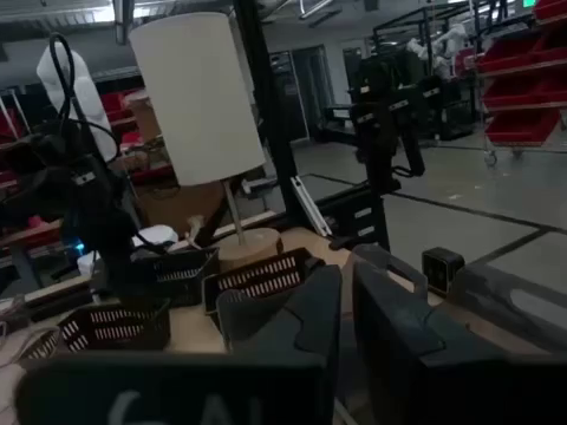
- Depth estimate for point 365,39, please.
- 14.9 ft
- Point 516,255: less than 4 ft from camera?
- no
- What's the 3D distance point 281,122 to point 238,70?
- 0.5 ft
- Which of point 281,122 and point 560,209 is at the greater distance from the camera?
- point 560,209
